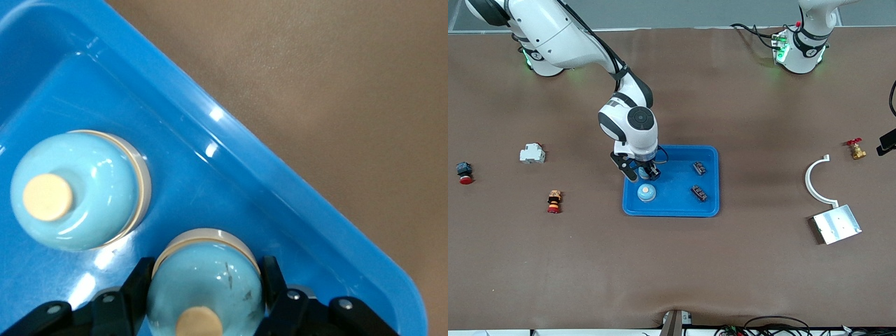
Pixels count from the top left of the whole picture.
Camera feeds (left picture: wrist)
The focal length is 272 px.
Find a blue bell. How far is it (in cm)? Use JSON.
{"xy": [206, 287], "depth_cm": 11.9}
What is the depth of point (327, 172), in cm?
15.8
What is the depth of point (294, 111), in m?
0.16
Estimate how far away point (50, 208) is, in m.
0.11
